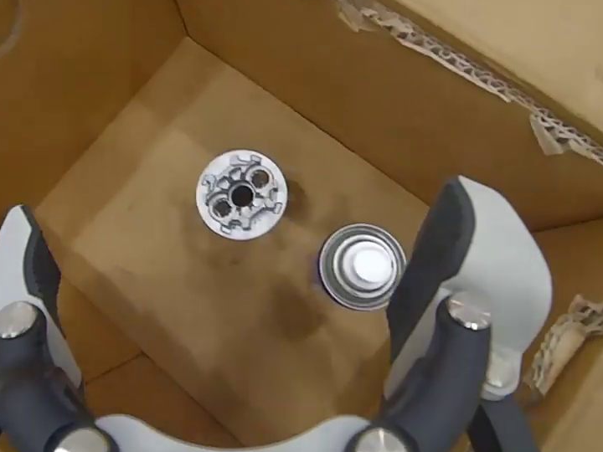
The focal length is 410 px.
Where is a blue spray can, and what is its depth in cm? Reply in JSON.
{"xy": [363, 264], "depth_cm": 19.6}
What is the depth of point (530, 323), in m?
0.078
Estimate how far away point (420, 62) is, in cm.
17.7
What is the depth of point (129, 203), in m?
0.322
